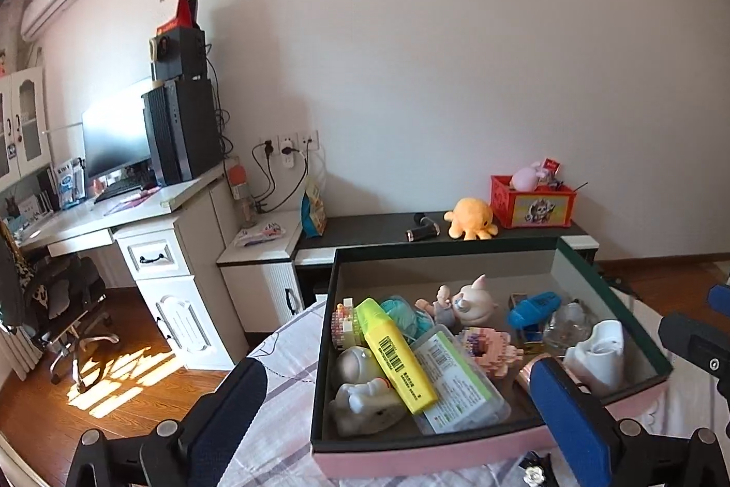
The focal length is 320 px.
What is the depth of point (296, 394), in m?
0.25
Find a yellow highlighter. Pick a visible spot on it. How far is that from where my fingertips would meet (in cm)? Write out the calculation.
Where the fingertips would meet: at (395, 350), depth ≈ 13.1 cm
Yellow highlighter: at (378, 328), depth ≈ 23.8 cm
Ahead = object depth − fingertip depth = 23.8 − 13.1 = 10.7 cm
Right of the fingertips ≈ -1.3 cm
Down from the fingertips ≈ 1.1 cm
Distance = √(ahead² + right² + down²) = √(10.7² + (-1.3)² + 1.1²) = 10.8 cm
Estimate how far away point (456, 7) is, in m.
0.94
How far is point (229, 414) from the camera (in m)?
0.08
